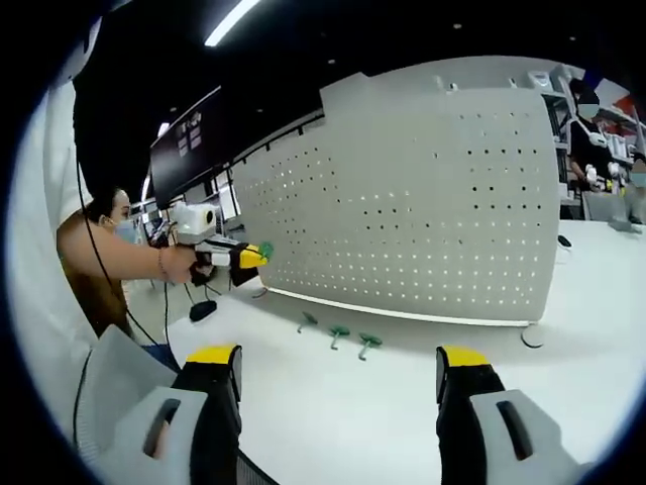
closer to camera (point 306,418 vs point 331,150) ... Point 306,418.
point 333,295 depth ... 18.6 in.
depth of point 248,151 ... 171.2 in.
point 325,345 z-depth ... 14.0 in.
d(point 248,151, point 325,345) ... 200.7 in.
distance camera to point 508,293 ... 10.0 in.
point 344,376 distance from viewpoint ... 10.9 in.
